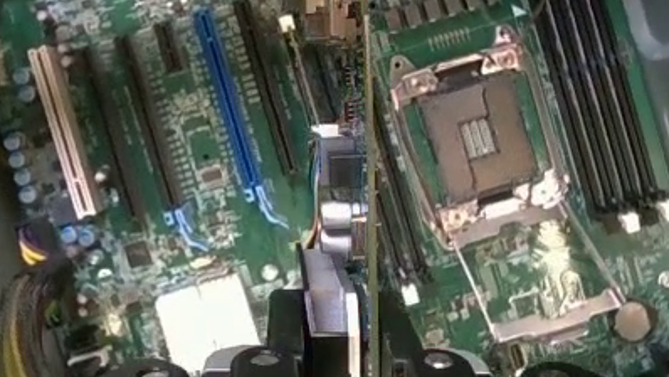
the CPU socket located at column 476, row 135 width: 8 cm
